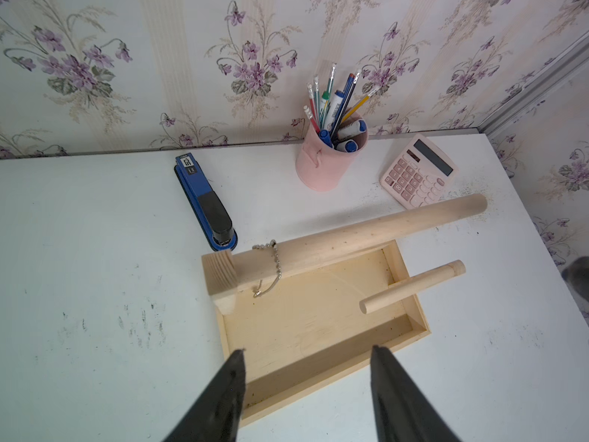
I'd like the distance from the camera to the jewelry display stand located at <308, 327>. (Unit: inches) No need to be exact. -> 15 in.
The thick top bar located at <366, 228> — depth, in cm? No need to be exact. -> 18 cm.
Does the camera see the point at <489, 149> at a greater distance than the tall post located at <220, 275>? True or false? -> True.
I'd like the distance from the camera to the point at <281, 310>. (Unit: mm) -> 379 mm.
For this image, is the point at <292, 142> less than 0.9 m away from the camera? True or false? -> True.
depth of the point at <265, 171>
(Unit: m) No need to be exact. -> 0.46 m.
